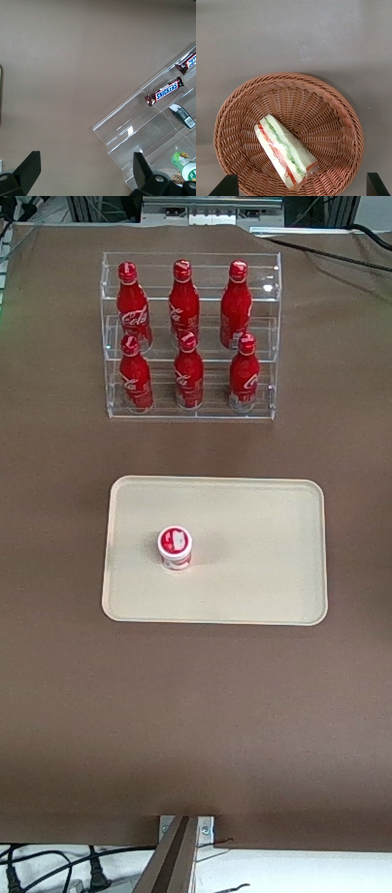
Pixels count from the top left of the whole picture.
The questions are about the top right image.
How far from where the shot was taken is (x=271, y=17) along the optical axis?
0.429 meters

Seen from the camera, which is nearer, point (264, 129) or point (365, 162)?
point (264, 129)

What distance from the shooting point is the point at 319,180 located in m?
0.475

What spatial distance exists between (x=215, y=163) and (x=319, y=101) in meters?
0.286

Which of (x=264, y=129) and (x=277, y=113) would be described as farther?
(x=277, y=113)

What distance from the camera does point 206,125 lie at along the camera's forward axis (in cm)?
50.4

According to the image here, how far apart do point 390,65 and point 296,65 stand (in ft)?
0.624

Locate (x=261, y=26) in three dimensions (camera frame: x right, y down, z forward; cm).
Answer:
(-6.3, -14.0, 43.6)

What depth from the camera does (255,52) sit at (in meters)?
0.450

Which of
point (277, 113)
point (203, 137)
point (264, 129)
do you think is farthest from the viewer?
point (203, 137)

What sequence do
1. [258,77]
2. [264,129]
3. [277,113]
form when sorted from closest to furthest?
[258,77] < [264,129] < [277,113]

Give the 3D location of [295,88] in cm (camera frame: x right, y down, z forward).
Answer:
(0.3, -1.8, 44.1)

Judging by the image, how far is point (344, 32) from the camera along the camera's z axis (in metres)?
0.416

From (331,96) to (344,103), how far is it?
27 mm

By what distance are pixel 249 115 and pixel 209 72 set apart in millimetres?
122

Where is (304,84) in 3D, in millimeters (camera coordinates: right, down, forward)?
(20, -25, 400)

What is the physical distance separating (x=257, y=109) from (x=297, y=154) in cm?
13.4

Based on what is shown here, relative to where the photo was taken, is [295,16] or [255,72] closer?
[295,16]

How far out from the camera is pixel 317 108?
44.3cm

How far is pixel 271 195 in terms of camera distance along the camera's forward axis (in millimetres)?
467

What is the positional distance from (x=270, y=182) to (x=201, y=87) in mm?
252

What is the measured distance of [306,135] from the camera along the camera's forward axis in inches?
18.06

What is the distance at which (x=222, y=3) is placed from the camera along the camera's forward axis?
17.15 inches
